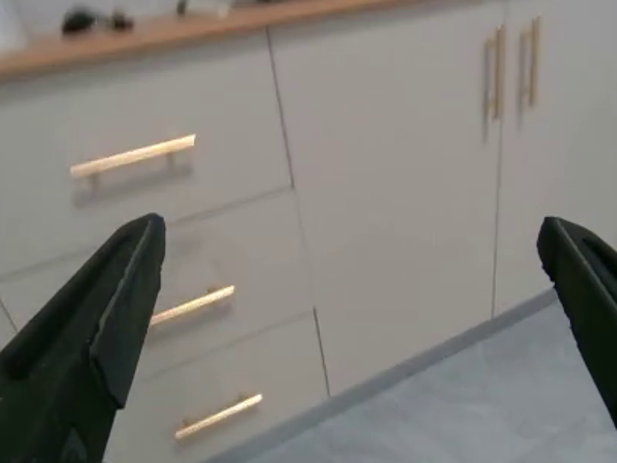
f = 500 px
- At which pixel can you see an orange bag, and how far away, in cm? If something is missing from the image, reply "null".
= null
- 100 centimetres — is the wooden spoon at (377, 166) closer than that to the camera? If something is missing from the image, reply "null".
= null
